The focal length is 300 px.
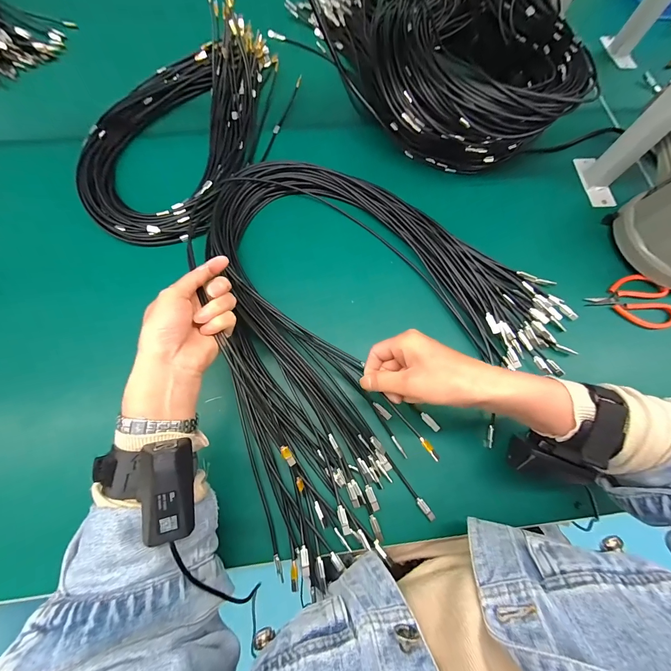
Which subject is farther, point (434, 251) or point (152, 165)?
point (152, 165)

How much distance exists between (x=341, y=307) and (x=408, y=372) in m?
0.200

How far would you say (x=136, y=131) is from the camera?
1.640ft

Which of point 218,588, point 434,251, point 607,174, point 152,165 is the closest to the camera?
point 218,588

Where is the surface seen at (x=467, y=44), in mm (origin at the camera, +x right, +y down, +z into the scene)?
(255, -562, 574)

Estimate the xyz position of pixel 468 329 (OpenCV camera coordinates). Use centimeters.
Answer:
(17.5, -0.8, 38.9)

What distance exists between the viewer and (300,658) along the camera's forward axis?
0.184m

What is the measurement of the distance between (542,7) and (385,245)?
436 millimetres

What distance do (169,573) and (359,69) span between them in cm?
75.1

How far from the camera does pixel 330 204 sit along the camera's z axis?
1.490 feet

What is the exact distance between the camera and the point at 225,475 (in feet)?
1.224

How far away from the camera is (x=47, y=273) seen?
595 millimetres

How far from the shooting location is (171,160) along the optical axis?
0.530 m

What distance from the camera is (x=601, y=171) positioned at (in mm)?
460

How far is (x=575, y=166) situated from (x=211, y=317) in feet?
2.056

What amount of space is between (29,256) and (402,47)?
0.741 m

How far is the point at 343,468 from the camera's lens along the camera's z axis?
13.03 inches

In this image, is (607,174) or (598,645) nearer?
(598,645)

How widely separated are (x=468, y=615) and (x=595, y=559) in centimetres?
9.5

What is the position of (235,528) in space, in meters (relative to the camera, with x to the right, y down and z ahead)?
(-0.122, 0.236, 0.363)

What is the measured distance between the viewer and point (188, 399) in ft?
0.832

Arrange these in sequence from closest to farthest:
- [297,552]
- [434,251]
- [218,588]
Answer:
[218,588] < [297,552] < [434,251]

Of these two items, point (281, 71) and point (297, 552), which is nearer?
point (297, 552)
